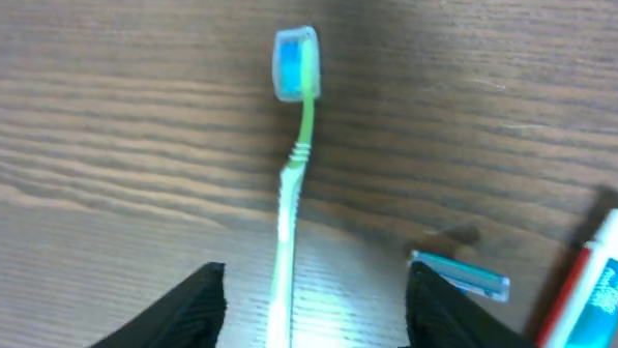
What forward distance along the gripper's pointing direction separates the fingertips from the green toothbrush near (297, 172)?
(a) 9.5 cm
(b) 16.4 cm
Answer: (a)
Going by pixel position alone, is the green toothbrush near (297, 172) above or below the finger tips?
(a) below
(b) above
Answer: (b)
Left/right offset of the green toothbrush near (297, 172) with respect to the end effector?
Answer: 0.6 cm left
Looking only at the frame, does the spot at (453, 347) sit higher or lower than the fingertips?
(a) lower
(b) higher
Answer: (a)
